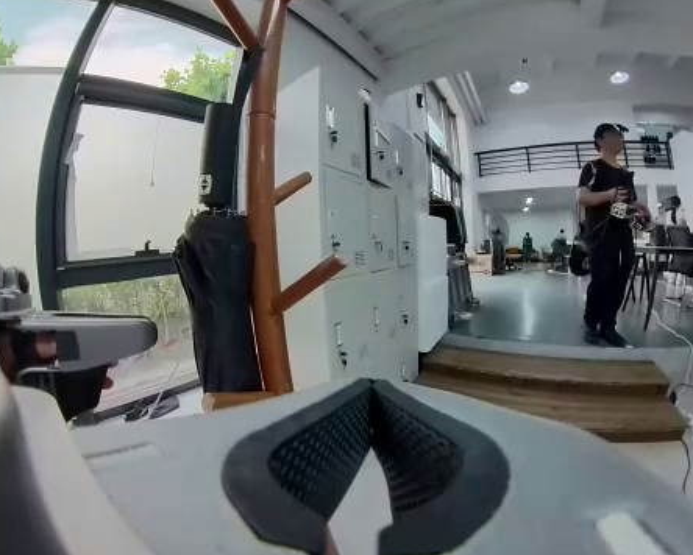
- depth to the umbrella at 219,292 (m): 0.192
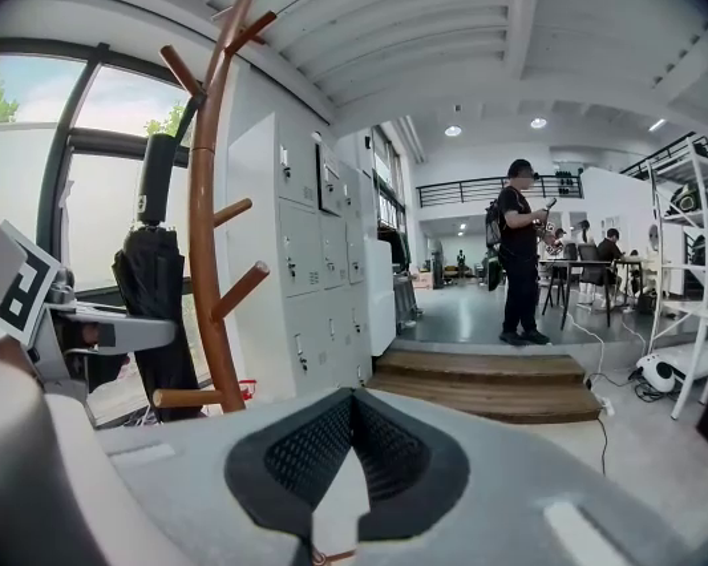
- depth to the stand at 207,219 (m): 0.195
